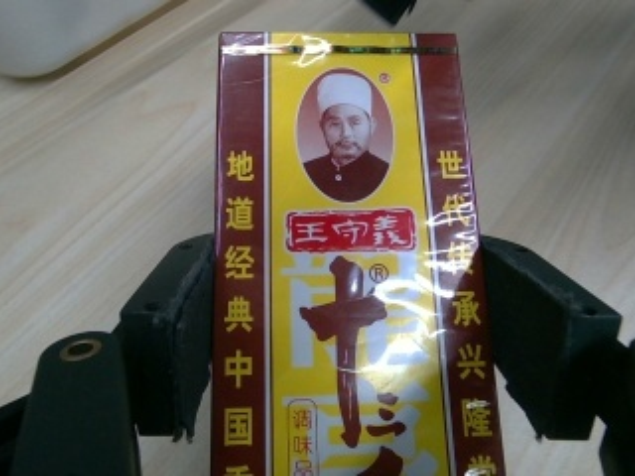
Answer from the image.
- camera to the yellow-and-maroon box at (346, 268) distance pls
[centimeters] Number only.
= 8.2
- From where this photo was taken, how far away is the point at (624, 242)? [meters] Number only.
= 0.165
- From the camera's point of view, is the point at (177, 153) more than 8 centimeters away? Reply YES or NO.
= YES.
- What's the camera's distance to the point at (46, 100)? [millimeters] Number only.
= 185
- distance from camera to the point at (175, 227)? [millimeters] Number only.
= 160
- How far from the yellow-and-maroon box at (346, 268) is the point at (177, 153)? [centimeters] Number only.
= 11.9
